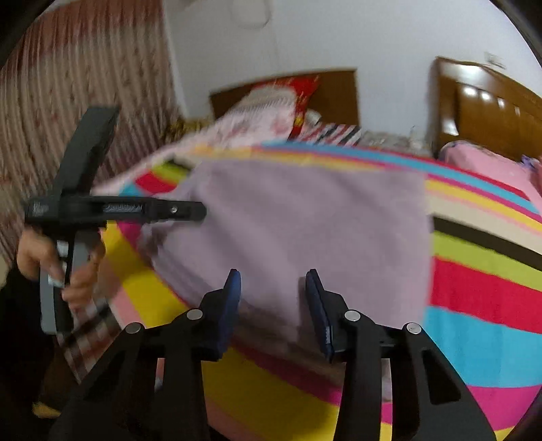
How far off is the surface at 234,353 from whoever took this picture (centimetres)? About 14.0 centimetres.
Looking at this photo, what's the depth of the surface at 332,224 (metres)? About 0.181 metres.
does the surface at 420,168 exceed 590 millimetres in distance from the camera Nope.
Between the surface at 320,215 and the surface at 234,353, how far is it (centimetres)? About 14.1 centimetres.
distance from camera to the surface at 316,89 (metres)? About 1.307 metres.
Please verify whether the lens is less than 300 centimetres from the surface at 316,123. Yep.
